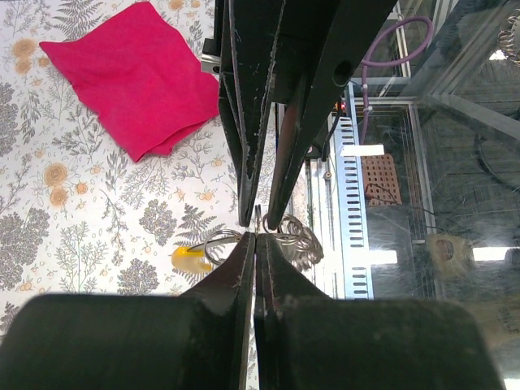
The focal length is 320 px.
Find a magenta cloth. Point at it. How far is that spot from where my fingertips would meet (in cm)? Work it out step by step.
Where the fingertips would meet: pixel (253, 238), depth ~ 14.9 cm
Magenta cloth: pixel (132, 69), depth ~ 53.5 cm
Forward = object depth - fingertip depth = 53.5 - 14.9 = 38.6 cm
Right of the fingertips ~ -21.7 cm
Down from the fingertips ~ -24.0 cm
Straight-line distance = sqrt(forward**2 + right**2 + down**2) = sqrt(38.6**2 + (-21.7)**2 + (-24.0)**2) = 50.4 cm
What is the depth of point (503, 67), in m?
0.544
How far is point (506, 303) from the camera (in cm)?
43.8
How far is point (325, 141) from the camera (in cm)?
50.8
